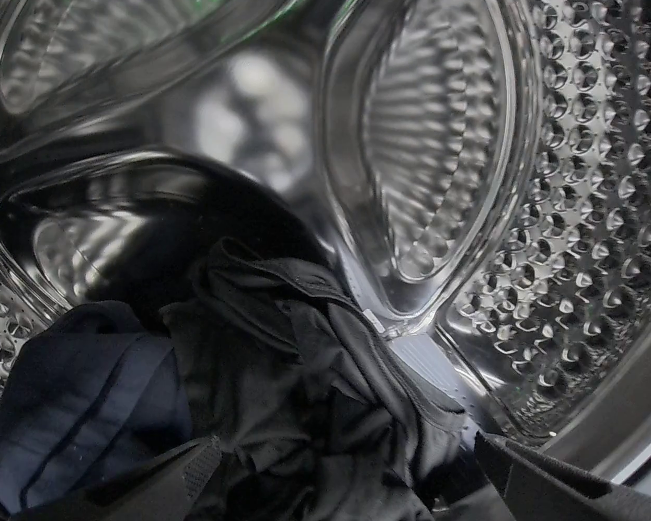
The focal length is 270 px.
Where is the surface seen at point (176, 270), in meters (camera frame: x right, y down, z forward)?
(-0.150, 0.006, 0.256)

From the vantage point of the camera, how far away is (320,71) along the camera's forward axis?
15.1 cm

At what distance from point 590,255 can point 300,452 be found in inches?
10.29

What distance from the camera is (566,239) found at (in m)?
0.189

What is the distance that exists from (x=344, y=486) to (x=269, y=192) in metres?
0.176

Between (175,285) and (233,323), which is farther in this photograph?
(175,285)

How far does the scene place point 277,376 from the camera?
5.15 inches

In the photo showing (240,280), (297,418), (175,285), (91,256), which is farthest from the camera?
(175,285)

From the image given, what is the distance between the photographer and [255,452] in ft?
0.345

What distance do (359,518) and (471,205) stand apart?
0.293 metres

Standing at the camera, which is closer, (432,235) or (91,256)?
(91,256)

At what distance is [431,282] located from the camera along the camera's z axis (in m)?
0.289

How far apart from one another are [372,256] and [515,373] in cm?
16.7

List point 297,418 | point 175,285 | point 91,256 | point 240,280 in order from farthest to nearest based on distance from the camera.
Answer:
point 175,285 > point 91,256 > point 240,280 > point 297,418

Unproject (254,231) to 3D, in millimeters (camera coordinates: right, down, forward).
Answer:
(-54, -22, 206)

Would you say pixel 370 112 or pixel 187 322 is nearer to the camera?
pixel 187 322

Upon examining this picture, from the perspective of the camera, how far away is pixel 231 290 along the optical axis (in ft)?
0.517

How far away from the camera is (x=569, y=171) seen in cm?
18.7

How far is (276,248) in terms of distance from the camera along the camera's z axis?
0.706ft

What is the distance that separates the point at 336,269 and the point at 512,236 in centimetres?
18.8

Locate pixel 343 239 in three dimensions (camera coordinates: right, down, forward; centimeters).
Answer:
(1.4, -1.7, 21.6)

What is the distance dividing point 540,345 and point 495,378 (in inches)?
2.00

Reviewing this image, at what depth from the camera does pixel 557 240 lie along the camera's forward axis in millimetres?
197
